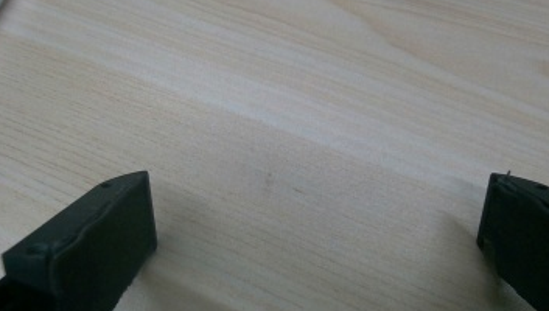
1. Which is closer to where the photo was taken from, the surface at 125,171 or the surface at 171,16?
the surface at 125,171
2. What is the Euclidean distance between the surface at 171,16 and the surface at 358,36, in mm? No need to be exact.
77 mm
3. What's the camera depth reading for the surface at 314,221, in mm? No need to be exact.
104 mm
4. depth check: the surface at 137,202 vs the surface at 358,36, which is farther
the surface at 358,36
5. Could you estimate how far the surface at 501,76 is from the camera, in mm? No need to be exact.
125 mm
